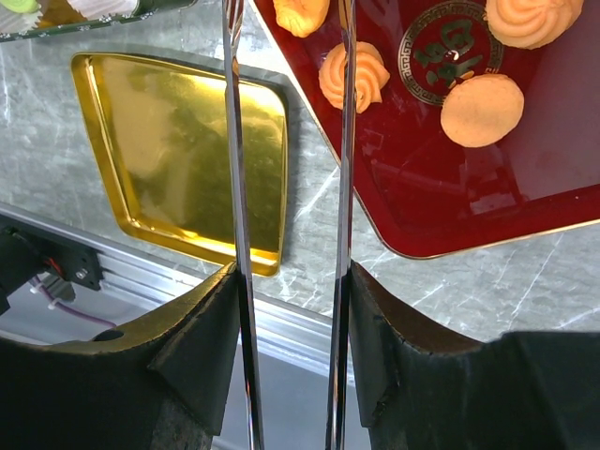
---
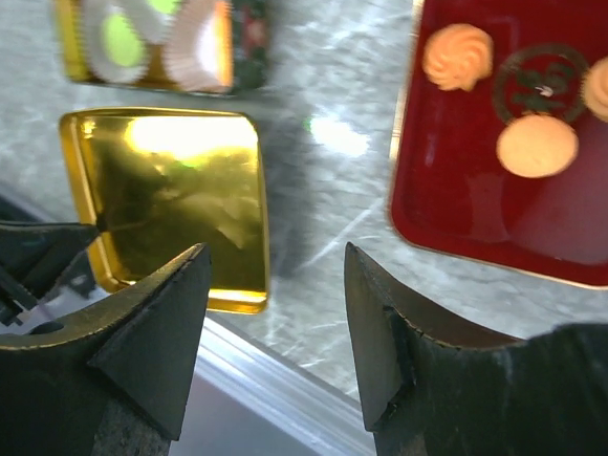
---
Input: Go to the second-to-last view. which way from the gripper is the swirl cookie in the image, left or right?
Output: right
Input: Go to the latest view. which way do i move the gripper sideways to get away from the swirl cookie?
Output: left
